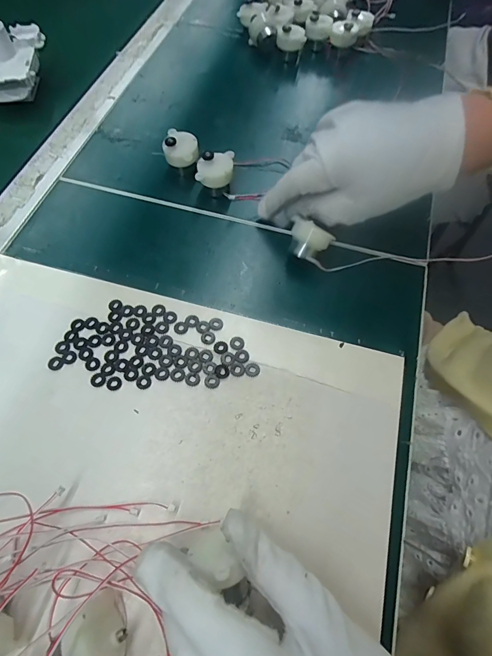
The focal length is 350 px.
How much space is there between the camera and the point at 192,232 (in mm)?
314

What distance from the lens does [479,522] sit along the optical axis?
22.2 centimetres

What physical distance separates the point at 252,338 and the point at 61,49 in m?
1.268

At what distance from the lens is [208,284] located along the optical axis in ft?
0.941

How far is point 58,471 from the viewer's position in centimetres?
20.8

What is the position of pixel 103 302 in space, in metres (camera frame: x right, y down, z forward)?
(-0.113, -0.019, 0.272)

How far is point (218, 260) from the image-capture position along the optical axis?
299 millimetres

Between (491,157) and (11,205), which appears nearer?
(491,157)

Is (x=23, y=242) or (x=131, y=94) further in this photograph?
(x=131, y=94)

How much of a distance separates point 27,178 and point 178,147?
14.9 centimetres

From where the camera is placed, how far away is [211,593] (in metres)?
0.144

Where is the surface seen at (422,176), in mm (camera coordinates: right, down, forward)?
(123, -105, 257)

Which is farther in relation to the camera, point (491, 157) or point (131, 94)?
point (131, 94)

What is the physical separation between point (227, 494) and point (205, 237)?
211 millimetres

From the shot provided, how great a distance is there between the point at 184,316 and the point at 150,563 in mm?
166

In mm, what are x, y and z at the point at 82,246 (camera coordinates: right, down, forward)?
(-143, -70, 301)

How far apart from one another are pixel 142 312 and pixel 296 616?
0.214 m

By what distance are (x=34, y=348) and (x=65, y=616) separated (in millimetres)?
170

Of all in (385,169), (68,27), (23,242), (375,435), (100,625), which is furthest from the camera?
(68,27)

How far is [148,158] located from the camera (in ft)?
1.152

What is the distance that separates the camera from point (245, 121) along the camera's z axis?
0.392 metres

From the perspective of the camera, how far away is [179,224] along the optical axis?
318 mm

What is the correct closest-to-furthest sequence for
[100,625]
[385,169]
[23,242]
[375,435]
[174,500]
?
1. [100,625]
2. [174,500]
3. [375,435]
4. [385,169]
5. [23,242]
